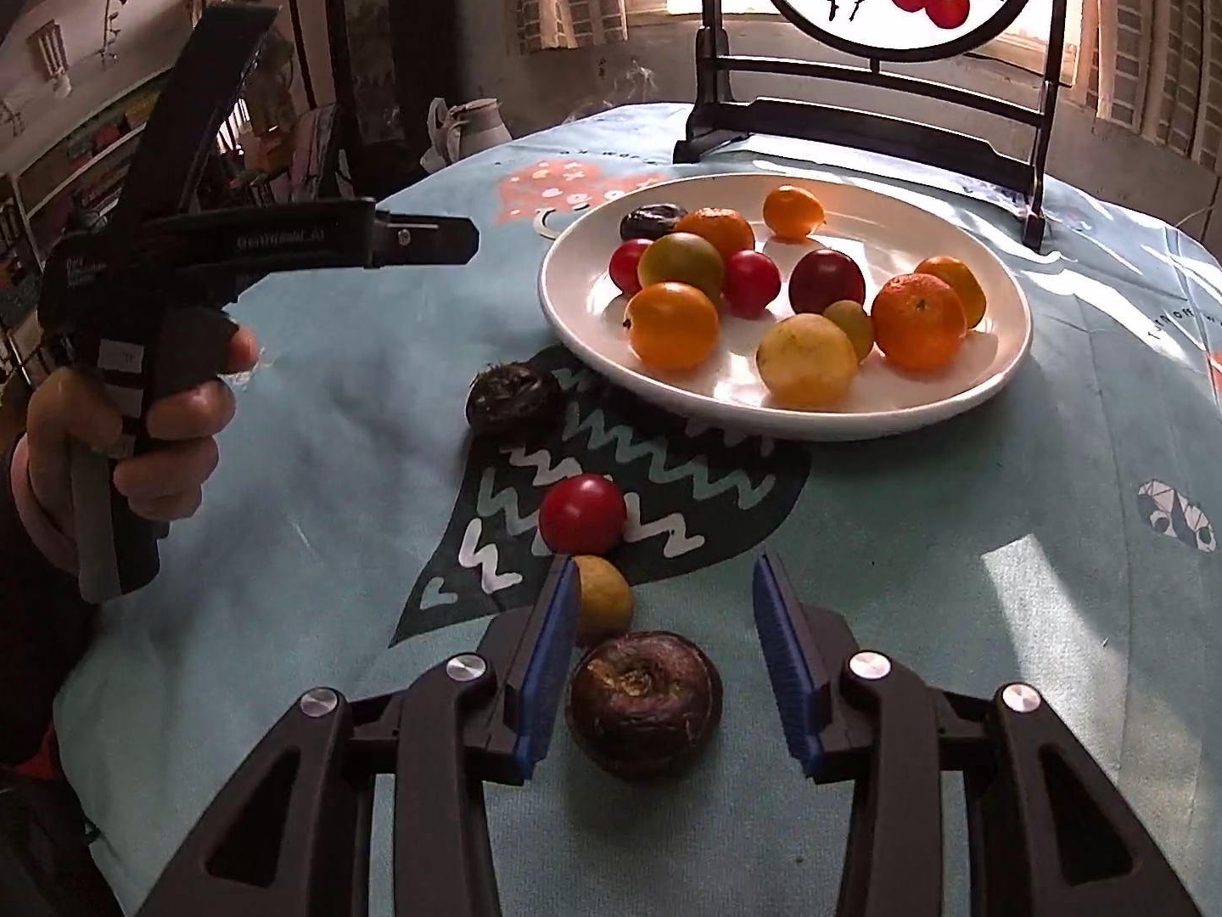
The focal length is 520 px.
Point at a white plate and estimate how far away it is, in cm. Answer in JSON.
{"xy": [877, 228], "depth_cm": 31.4}
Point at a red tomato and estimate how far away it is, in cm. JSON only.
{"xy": [585, 509], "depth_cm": 16.3}
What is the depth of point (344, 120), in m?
1.389
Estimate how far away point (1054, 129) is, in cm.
69.1
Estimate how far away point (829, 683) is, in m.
0.076
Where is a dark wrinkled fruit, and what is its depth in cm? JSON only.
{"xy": [646, 696], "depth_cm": 12.1}
